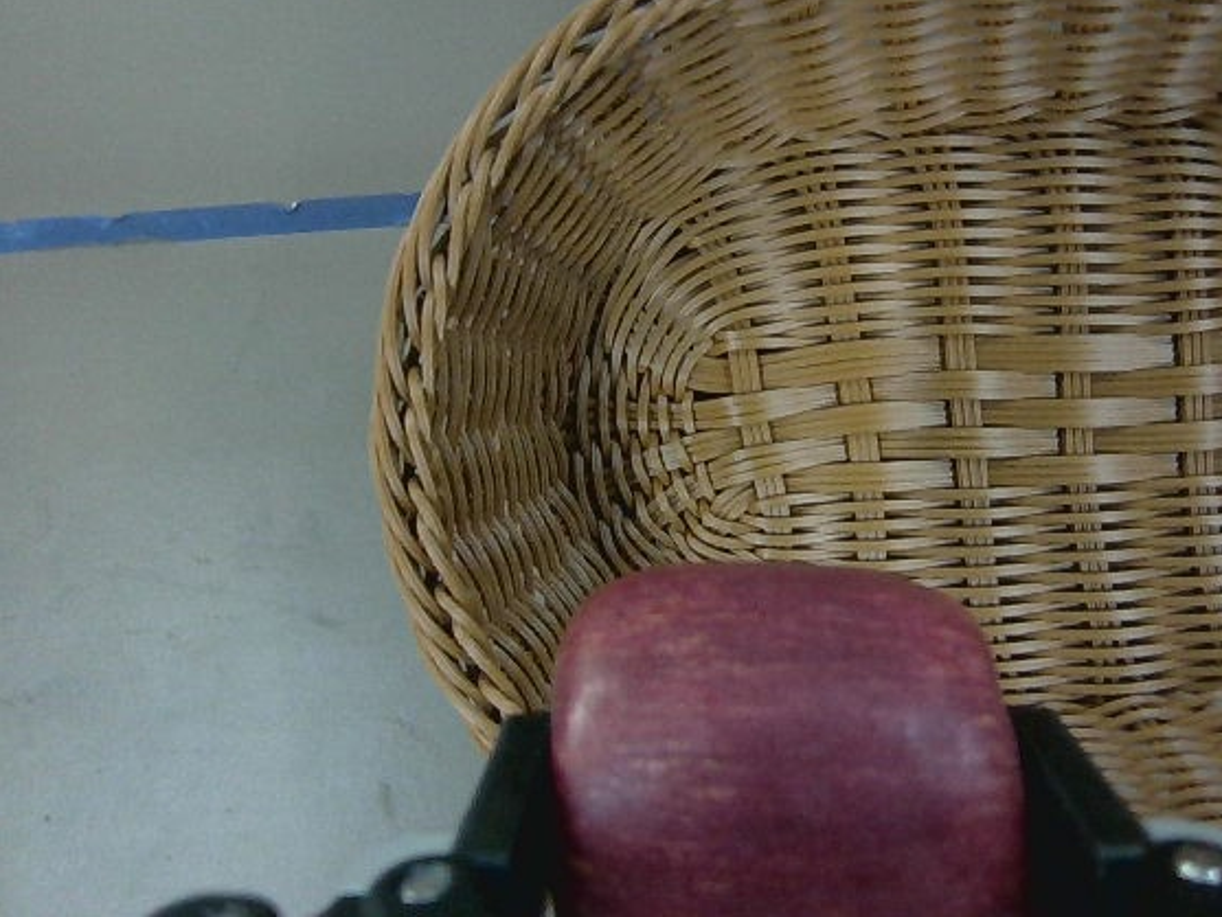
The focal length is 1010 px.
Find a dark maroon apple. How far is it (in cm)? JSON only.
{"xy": [782, 740], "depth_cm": 13.3}
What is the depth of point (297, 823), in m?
0.310
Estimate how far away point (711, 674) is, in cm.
13.8
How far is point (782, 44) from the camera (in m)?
0.256
